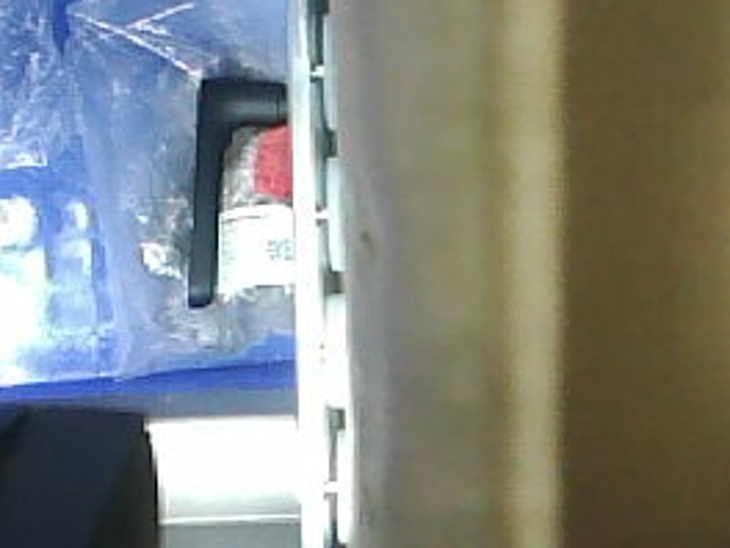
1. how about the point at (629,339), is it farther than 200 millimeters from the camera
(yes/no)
Yes
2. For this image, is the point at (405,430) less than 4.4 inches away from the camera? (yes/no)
Yes
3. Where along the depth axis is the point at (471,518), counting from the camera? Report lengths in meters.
Approximately 0.081 meters.
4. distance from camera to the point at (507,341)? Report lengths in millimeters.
The point at (507,341) sits about 77 millimeters away.
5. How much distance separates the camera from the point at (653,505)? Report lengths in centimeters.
I'd say 31.8 centimeters.
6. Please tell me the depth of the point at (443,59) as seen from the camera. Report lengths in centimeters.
It's 7.4 centimeters away.
